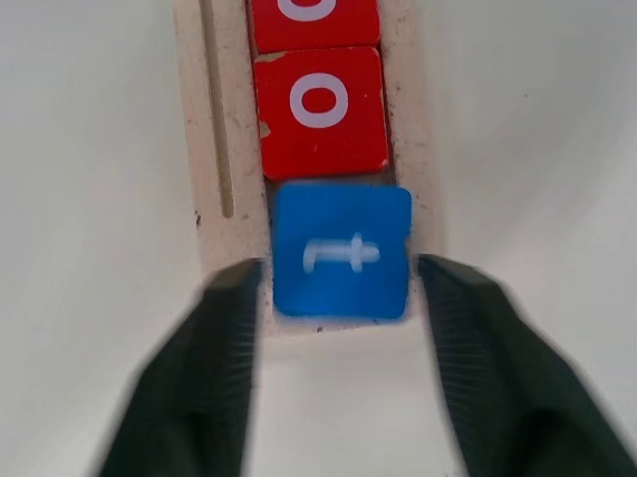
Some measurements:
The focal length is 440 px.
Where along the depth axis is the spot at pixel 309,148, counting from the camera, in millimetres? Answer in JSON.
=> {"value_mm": 106}
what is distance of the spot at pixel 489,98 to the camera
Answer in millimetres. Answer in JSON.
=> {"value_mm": 117}
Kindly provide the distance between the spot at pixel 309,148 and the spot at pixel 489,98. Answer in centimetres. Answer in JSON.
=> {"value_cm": 5.2}
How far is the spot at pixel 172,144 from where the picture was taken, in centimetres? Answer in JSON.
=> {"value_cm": 11.8}
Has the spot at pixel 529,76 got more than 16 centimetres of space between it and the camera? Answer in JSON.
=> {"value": false}
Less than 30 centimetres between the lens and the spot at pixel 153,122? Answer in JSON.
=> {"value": true}
